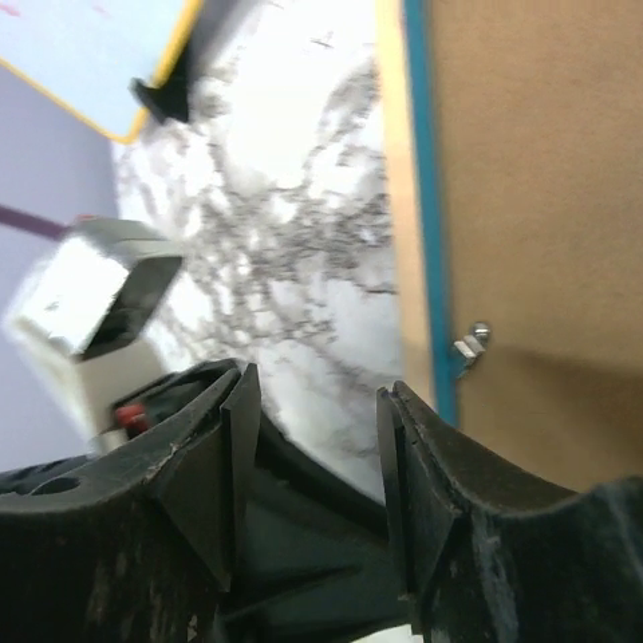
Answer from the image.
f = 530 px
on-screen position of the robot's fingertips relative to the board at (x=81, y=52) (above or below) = below
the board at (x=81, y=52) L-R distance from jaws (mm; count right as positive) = -162
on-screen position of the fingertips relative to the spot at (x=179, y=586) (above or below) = above
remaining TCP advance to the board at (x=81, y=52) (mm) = 280
